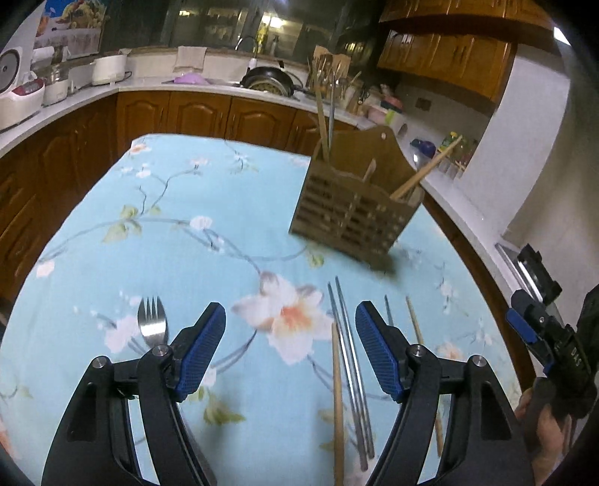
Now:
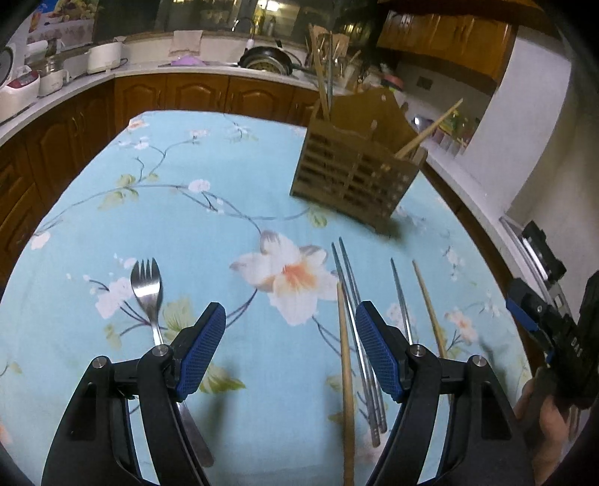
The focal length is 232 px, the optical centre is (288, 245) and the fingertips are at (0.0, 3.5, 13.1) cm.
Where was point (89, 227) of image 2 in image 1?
[94, 260]
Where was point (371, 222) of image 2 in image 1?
[367, 259]
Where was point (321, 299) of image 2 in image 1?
[317, 339]
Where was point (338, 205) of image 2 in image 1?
[336, 243]
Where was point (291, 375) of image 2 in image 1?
[286, 409]
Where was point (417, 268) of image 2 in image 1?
[410, 304]
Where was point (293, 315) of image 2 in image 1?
[290, 354]
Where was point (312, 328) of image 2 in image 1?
[306, 367]
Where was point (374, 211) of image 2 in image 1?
[370, 249]
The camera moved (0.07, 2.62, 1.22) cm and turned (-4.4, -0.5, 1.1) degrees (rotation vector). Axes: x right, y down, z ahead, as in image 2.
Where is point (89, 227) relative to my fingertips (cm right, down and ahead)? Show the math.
Same point in image 1: (94, 260)
Lens distortion: too large to triangulate
Estimated depth: about 18.9 cm
Right of the camera: about -22.4 cm
Down from the camera: about -2.0 cm
From the fingertips = (right, down, depth) - fingertips = (-22.4, -2.0, 18.9) - (0.0, 3.5, 13.1) = (-22.4, -5.5, 5.8) cm
If I closed now, would that point be between the fingertips? no
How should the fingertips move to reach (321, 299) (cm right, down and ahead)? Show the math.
Same point in image 1: (317, 339)
Lens distortion: too large to triangulate
Estimated depth: about 21.6 cm
Right of the camera: about 3.2 cm
Down from the camera: about 5.2 cm
From the fingertips = (right, down, depth) - fingertips = (3.2, 5.2, 21.6) - (0.0, 3.5, 13.1) = (3.2, 1.7, 8.5) cm
If I closed now, would that point be between the fingertips? no
